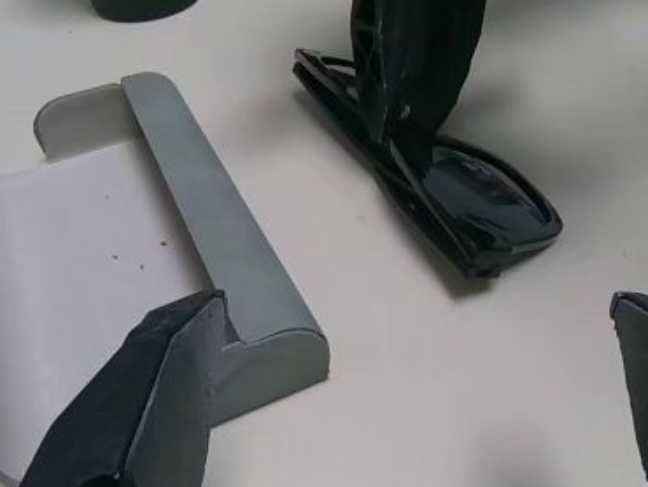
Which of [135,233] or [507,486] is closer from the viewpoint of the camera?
[507,486]

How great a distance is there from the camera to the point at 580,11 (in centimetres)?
34.0

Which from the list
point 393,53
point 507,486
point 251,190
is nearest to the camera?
point 507,486

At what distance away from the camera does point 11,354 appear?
0.206 metres

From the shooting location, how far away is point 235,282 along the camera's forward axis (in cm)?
18.9

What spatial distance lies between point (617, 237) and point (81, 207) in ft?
0.621

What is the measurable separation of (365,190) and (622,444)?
126mm

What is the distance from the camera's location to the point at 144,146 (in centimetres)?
28.6

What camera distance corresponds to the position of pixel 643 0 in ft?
1.118

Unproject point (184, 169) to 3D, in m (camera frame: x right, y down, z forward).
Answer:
(-0.045, -0.024, 0.229)

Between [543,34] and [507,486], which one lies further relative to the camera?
[543,34]

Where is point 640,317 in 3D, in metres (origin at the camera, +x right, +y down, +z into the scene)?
(0.053, 0.012, 0.111)

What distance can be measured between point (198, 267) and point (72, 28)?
0.216 m

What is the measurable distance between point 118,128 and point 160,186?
3.8 centimetres

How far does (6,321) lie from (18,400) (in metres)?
0.035

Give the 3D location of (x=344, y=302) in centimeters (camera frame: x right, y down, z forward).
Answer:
(0.7, 1.8, 21.1)

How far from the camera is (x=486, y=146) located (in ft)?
0.860

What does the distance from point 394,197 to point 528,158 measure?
0.190 feet

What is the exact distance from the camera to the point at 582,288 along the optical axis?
0.667 ft

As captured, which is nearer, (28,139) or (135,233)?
(135,233)

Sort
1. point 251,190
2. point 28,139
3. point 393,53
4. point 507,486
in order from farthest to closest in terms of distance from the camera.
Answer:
point 28,139, point 251,190, point 393,53, point 507,486

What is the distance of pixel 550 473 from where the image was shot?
0.526 feet

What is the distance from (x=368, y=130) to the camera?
24.9 centimetres
